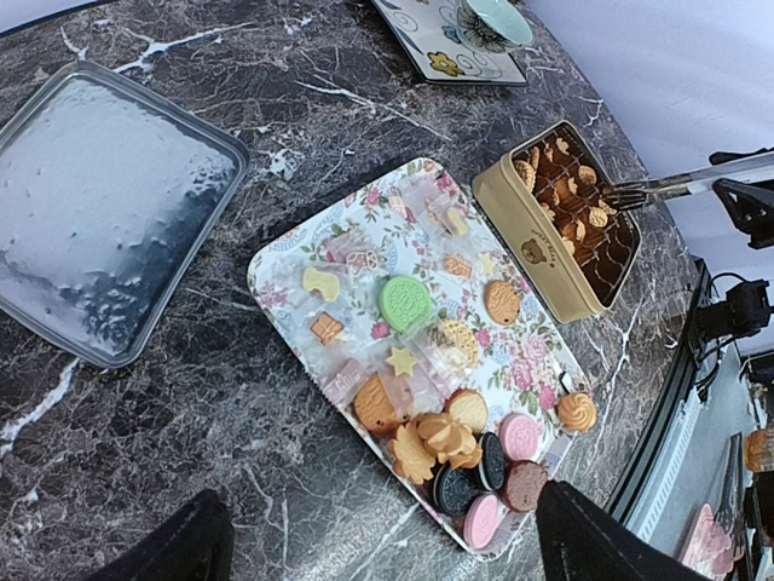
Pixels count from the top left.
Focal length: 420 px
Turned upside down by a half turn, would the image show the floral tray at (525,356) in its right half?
no
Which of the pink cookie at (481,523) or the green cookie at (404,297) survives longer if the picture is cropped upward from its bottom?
the green cookie
